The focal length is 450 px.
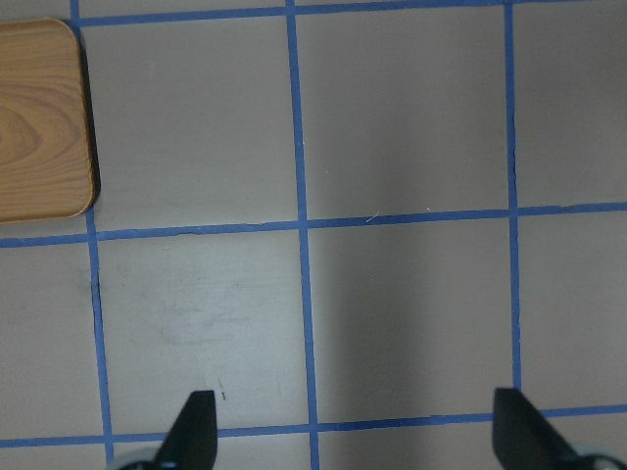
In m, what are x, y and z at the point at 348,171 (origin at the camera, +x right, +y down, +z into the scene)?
(0.034, -0.071, 0.513)

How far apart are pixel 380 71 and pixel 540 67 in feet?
0.588

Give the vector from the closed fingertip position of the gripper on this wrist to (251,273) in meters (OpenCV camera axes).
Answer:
(-0.088, -0.013, 0.359)

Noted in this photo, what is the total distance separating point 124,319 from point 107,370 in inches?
2.51

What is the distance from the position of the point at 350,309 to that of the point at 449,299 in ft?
0.376

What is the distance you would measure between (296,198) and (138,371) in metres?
0.272

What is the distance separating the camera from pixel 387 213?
51.6 centimetres

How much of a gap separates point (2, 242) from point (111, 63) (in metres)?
0.239

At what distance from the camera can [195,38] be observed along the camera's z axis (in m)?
0.504

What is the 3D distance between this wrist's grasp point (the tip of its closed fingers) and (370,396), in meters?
0.393

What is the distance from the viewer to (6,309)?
0.520 m

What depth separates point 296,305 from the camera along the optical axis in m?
0.521

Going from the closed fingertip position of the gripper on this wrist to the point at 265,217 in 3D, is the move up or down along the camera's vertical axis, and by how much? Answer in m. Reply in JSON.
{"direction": "up", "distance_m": 0.077}

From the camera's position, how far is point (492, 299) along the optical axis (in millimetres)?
522

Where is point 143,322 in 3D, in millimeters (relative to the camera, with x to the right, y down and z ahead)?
(-201, 102, 522)

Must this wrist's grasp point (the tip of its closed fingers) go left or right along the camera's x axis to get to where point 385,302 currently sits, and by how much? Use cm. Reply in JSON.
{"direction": "right", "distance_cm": 6.6}

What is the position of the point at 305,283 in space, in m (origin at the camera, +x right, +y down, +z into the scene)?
(-0.015, 0.057, 0.520)

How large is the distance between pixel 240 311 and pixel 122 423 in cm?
19.2

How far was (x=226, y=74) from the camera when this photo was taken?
0.506 meters

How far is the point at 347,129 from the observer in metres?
0.511

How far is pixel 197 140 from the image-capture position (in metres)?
0.510

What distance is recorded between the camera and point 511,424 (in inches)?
5.19
